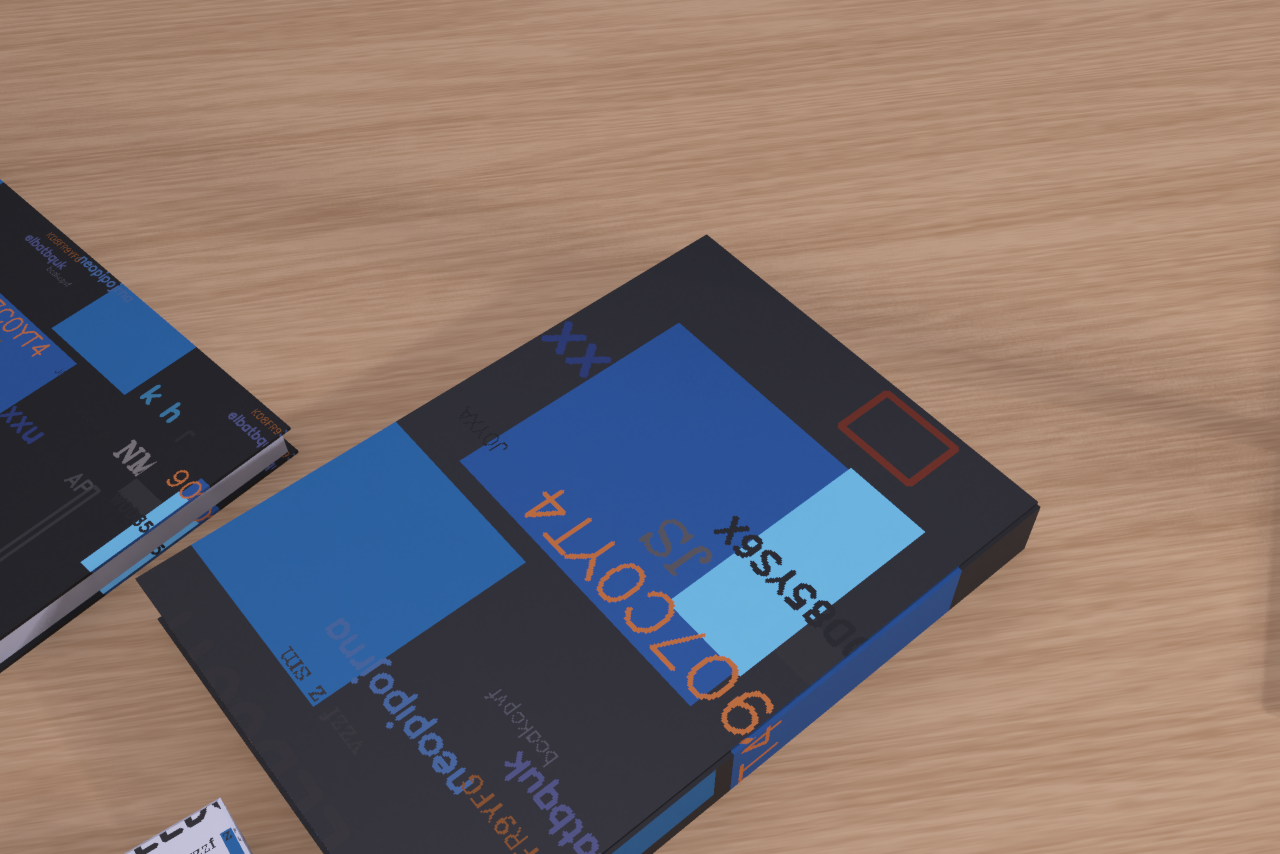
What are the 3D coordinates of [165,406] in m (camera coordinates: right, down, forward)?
(-0.121, -0.005, 0.351)

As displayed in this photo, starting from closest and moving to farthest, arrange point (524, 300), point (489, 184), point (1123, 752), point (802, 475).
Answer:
point (1123, 752)
point (802, 475)
point (524, 300)
point (489, 184)

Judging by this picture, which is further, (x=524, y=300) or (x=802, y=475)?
(x=524, y=300)

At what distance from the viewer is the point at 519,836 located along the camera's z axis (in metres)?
0.27

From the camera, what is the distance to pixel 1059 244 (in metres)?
0.40

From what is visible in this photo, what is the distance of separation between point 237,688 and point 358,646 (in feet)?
0.09

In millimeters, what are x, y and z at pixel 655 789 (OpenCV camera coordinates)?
(3, 73, 279)

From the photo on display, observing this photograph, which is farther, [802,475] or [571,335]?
[571,335]

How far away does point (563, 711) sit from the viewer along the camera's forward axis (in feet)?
0.95

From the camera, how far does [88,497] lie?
13.14 inches

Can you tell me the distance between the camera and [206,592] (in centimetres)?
30.8

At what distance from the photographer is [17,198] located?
0.40 metres

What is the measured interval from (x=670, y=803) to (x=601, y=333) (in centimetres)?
12.7

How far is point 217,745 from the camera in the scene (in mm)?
305

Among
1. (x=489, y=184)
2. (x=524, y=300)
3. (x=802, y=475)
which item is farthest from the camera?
(x=489, y=184)

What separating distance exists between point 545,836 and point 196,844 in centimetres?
6.8

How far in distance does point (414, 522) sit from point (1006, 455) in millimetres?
151

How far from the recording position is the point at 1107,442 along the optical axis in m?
0.36

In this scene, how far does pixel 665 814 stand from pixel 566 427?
0.10 metres

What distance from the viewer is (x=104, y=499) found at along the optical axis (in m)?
0.33

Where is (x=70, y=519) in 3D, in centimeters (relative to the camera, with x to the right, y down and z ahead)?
(-13.6, 2.2, 33.0)

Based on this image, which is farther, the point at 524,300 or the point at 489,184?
the point at 489,184

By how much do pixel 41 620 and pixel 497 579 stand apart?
108 millimetres
